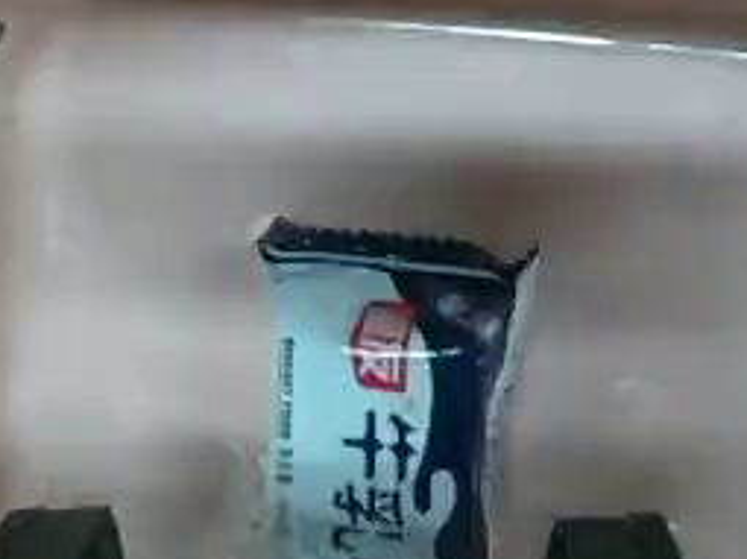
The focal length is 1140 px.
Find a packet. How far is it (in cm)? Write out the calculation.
Location: (399, 326)
Endpoints: (269, 480), (491, 498)
Size in the image = √((491 - 269)² + (498 - 480)²) = 223 px
Real size ≈ 3.8 cm
Distance from the camera = focal length · real size / size in the image = 1140 · 3.8 / 223 = 19.4 cm
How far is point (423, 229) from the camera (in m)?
0.207
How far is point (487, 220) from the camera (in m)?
0.206
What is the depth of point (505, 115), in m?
0.203
